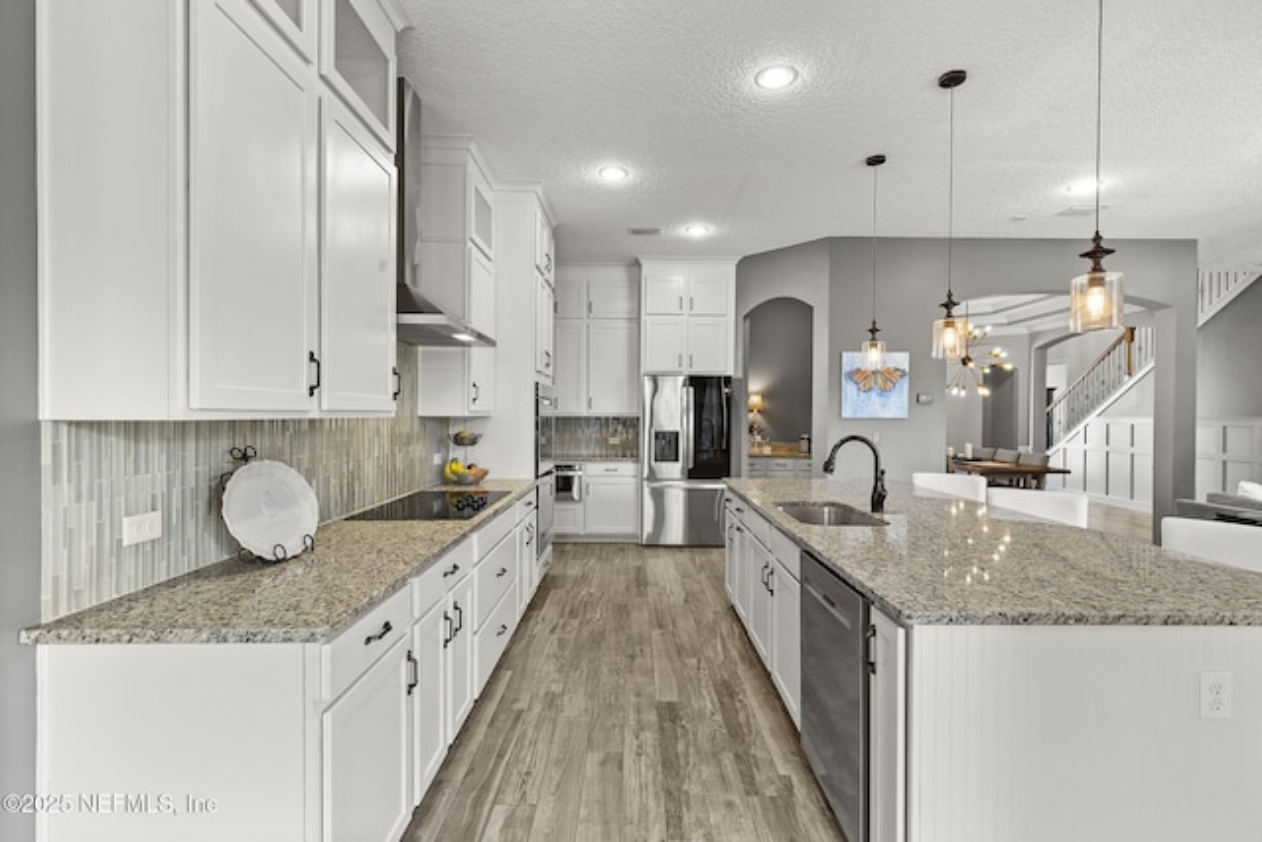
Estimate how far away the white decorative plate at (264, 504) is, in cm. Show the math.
Opposite edges: (269, 459), (269, 561)
Physical size ≈ 30.7 cm
Size in the image = 561 - 459 = 102 px
Focal length ≈ 590 px
Distance = focal length · physical size / size in the image = 590 · 30.7 / 102 = 177.6 cm
